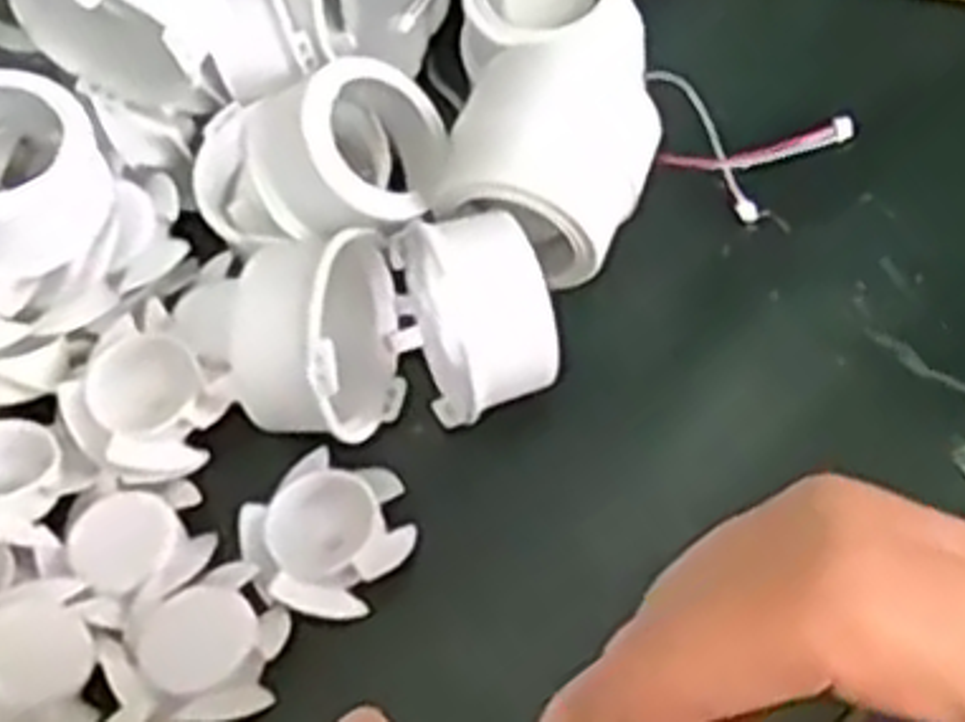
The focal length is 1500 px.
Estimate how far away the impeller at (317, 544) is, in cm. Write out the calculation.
Edges: (238, 533), (417, 533)
True span ≈ 4.5 cm
Span in pixels = 417 - 238 = 179 px
Depth = focal length * true span / span in pixels = 1500 * 4.5 / 179 = 37.7 cm
